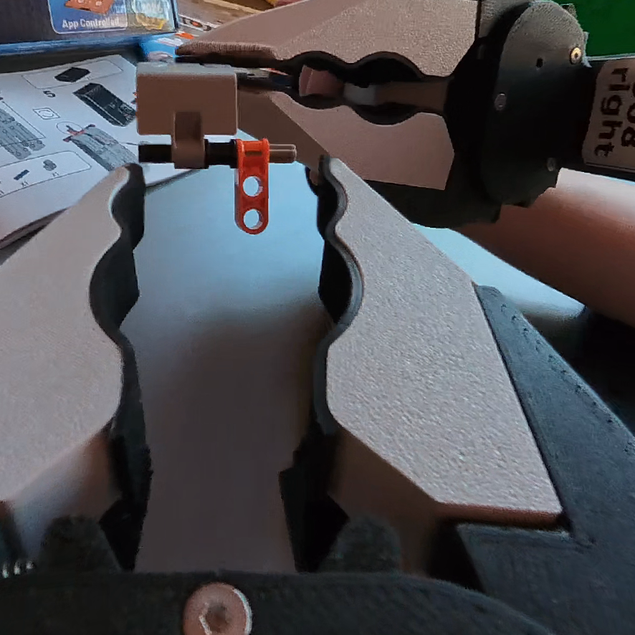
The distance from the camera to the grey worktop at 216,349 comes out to 24.7cm.
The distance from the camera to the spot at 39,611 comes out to 5.3cm.
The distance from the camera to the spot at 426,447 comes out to 7.5cm.
